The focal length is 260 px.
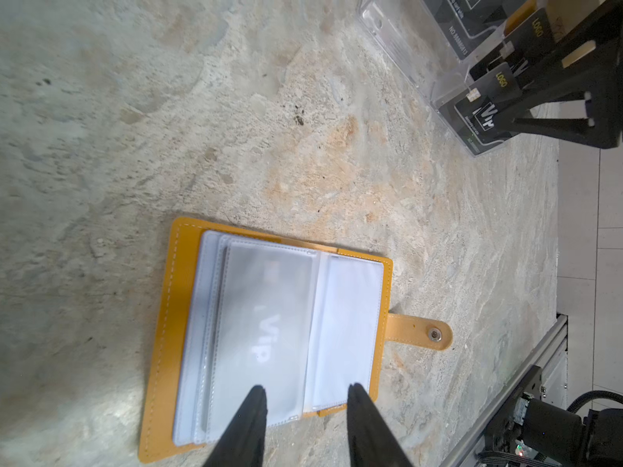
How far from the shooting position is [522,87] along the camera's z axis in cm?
23.2

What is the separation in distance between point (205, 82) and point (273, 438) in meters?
0.18

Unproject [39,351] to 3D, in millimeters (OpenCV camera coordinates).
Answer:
(-99, 40, 92)

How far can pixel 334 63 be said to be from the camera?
0.573 feet

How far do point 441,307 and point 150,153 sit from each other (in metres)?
0.27

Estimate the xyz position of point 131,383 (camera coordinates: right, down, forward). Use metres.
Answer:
(-0.077, 0.060, 0.108)

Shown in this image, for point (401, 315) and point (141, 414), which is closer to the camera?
point (141, 414)

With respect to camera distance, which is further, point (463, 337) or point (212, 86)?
point (463, 337)

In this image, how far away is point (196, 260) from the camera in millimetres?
122

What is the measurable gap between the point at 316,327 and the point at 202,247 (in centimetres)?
8.3

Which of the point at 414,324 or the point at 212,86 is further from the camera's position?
the point at 414,324

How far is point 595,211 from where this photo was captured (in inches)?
19.50

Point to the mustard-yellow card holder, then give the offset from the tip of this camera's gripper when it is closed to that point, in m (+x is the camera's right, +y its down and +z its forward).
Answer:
(171, 324), offset (-0.063, -0.016, 0.024)

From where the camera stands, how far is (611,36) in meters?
0.20

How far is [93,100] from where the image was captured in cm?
10.3

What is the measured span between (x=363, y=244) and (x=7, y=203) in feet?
0.58

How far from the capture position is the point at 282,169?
15.2 cm

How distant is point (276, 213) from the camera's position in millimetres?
150
